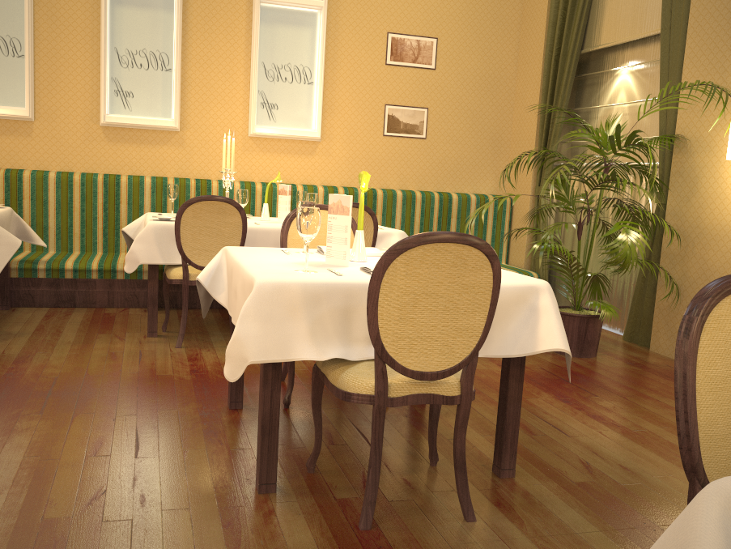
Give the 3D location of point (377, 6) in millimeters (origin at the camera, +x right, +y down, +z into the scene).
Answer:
(111, -2462, 6644)

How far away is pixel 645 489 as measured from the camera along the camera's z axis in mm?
2714

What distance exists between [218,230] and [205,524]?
96.3 inches

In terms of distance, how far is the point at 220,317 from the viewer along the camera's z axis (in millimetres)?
5453

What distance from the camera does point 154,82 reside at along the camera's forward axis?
20.5 feet

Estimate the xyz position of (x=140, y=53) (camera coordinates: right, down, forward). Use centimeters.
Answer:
(-194, -190, 617)

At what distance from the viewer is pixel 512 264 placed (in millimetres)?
7147

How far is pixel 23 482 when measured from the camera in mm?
2426

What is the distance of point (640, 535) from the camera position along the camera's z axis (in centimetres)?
234

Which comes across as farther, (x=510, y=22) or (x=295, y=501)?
(x=510, y=22)

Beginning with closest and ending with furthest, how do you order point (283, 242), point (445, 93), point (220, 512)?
point (220, 512) → point (283, 242) → point (445, 93)

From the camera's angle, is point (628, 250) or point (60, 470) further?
point (628, 250)

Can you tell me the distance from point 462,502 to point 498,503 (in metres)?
0.22

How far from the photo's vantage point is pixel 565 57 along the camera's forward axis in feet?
20.8

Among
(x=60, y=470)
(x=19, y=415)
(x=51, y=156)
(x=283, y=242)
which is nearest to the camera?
(x=60, y=470)

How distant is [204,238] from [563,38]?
12.8 feet

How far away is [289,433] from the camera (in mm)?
3058

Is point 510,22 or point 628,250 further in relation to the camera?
point 510,22

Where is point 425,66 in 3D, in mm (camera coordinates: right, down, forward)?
(567, -1969, 6852)

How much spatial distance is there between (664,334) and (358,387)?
11.4 ft

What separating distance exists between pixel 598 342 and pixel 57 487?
3.62 metres

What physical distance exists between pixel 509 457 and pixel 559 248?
7.11 feet

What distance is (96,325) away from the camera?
4.89 metres
